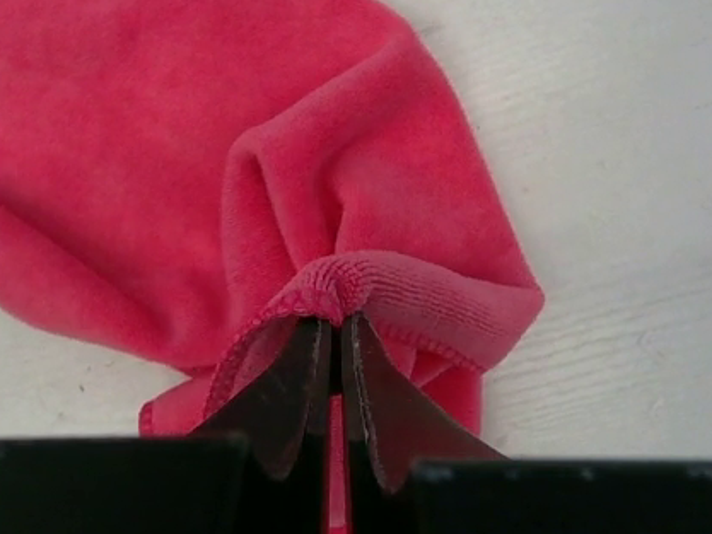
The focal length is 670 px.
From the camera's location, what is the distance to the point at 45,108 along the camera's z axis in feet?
0.78

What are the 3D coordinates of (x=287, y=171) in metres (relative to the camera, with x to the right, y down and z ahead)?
(-0.022, -0.031, 0.216)

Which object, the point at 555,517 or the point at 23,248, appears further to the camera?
the point at 23,248

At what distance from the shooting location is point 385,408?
3.65 inches

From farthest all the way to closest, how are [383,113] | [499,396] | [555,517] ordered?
[499,396], [383,113], [555,517]

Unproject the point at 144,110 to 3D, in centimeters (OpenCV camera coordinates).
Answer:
(-7.6, -5.6, 23.6)

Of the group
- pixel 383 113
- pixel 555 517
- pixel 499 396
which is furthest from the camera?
pixel 499 396

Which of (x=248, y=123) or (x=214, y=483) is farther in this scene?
(x=248, y=123)

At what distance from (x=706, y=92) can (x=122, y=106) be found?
203 mm

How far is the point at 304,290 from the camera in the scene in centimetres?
14.7

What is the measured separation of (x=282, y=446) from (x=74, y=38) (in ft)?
0.68

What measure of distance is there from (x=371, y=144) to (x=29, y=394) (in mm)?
158

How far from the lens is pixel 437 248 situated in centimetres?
21.2

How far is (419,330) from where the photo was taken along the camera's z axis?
0.17m

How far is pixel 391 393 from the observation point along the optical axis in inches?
3.90

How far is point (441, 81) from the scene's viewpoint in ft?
0.73

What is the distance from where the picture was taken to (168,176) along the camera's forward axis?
23.8cm

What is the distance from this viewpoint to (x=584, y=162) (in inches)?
9.15

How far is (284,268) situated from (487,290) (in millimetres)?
72

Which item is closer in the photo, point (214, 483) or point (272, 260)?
point (214, 483)

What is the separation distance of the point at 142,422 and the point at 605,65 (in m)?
0.20

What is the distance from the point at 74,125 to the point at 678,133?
21.2 centimetres

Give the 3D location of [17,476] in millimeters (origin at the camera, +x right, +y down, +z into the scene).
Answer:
(-17, 10, 33)
